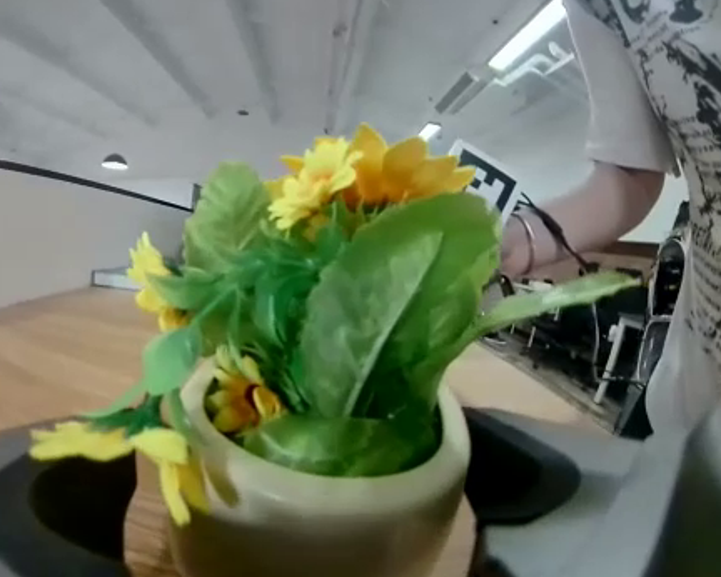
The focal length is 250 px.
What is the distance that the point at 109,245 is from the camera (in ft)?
1.409

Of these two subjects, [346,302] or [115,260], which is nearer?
[346,302]

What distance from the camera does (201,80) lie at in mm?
2832

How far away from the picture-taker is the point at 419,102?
3.617 m

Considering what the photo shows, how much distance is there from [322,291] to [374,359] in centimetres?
2.7

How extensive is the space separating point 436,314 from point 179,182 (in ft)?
19.867

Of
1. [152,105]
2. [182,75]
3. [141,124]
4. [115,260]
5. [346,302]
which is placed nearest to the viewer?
[346,302]

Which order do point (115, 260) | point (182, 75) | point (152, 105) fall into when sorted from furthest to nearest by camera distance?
point (152, 105) > point (182, 75) > point (115, 260)

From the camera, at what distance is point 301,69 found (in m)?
2.984

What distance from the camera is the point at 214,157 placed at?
427.2 centimetres

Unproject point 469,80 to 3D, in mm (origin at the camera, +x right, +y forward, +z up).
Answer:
(1548, 2726, 2658)

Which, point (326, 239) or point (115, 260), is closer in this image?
point (326, 239)

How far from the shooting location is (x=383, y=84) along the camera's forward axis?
10.779ft

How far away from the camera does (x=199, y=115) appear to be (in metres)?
3.869

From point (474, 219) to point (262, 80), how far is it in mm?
4729

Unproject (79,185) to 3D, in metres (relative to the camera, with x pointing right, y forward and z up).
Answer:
(-0.578, 0.304, 0.230)

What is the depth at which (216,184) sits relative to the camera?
0.090m

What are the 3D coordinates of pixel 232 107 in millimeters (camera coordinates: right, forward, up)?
(-2244, 3749, 3502)

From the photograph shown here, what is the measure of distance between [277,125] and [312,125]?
742mm

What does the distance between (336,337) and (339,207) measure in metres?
0.046

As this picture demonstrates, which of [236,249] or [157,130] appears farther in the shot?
[157,130]

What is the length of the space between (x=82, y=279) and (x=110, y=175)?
19.723 ft

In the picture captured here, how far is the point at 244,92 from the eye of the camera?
3.382 m
